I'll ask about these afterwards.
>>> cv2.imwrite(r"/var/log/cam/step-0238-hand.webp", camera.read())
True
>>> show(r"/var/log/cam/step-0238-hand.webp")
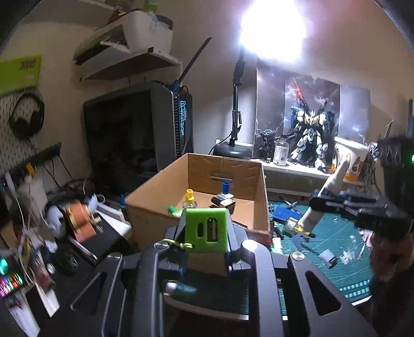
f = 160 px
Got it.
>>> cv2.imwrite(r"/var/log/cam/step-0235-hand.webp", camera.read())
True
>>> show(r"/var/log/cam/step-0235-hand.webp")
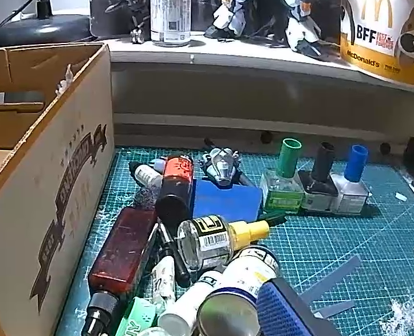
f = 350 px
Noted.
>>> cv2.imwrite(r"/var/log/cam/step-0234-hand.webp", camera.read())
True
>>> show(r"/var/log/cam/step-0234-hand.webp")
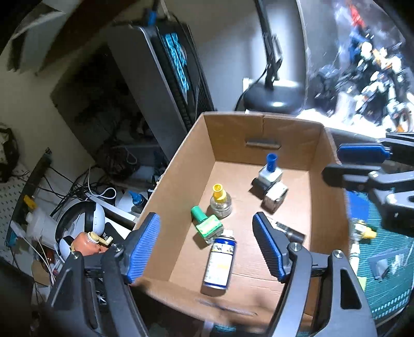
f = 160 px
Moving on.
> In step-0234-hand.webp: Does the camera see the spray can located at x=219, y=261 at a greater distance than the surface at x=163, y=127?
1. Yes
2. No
2
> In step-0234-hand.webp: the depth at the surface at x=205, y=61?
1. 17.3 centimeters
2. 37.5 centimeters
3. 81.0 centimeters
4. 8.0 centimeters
2
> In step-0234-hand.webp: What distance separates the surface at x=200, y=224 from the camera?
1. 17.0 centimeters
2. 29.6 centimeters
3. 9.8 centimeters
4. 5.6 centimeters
2
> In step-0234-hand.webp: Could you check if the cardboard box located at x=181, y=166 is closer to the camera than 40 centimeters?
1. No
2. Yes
2
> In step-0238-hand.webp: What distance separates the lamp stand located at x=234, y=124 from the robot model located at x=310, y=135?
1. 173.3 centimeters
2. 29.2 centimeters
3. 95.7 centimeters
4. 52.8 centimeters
2
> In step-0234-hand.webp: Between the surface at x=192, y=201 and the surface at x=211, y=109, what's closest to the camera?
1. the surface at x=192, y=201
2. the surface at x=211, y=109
1
